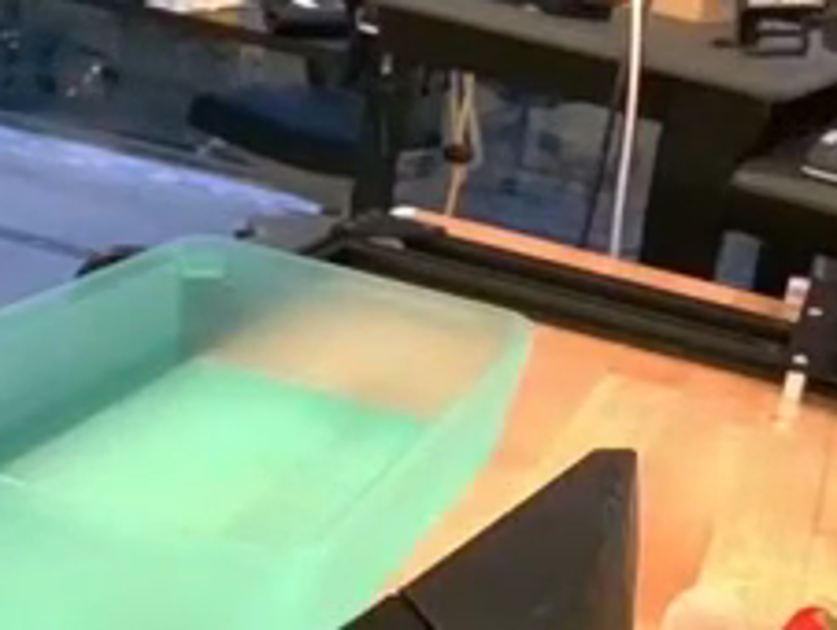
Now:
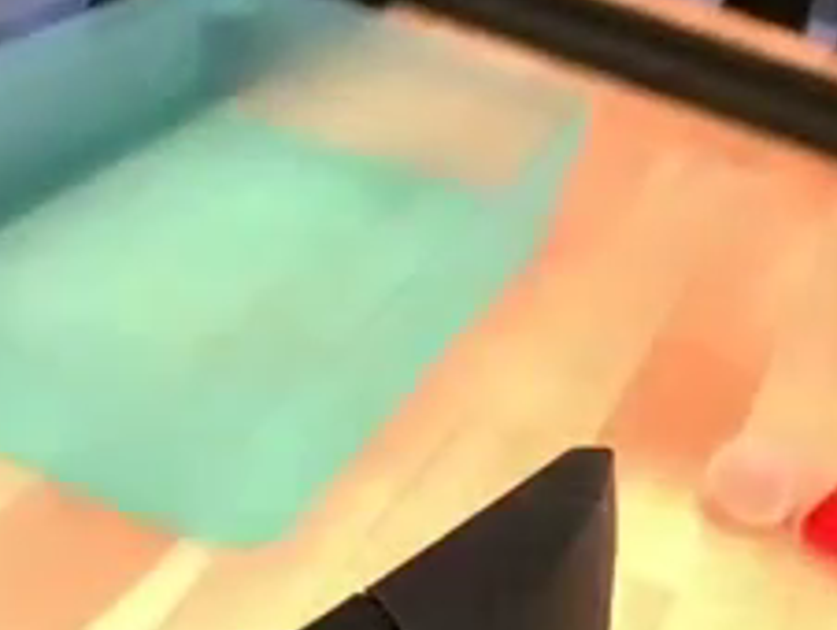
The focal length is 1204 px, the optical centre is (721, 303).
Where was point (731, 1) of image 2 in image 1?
[644, 261]
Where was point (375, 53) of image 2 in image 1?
[337, 301]
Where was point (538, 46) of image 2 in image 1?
[477, 299]
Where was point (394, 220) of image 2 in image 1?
[361, 442]
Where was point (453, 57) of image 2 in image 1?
[407, 300]
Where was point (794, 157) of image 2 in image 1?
[715, 374]
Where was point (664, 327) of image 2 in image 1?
hidden
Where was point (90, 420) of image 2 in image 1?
[118, 590]
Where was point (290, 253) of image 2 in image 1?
[270, 472]
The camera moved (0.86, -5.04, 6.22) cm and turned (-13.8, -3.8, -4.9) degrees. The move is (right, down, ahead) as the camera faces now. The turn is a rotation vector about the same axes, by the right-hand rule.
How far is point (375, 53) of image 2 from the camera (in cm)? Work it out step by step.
In image 1: (337, 301)
Lens distortion: small
Without the rotation = (337, 301) rotated by (13.8, 3.8, 4.9) degrees = (427, -22)
Disparity in y = -22 - 53 = -75 px
Pixels from centre = -22 - 303 = -325 px
Depth = (focal length * move down - pixels from centre * move ahead) / disparity = (1204 * (-5.04) - (-325) * 6.22) / (-75) = (-6068.16 - (-2021.5)) / (-75) = -4046.66 / (-75) = 54.0 cm
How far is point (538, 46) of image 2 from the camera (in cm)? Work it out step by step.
In image 1: (477, 299)
Lens distortion: small
Without the rotation = (477, 299) rotated by (13.8, 3.8, 4.9) degrees = (567, -13)
Disparity in y = -13 - 46 = -59 px
Pixels from centre = -13 - 303 = -316 px
Depth = (focal length * move down - pixels from centre * move ahead) / disparity = (1204 * (-5.04) - (-316) * 6.22) / (-59) = (-6068.16 - (-1965.52)) / (-59) = -4102.64 / (-59) = 69.5 cm
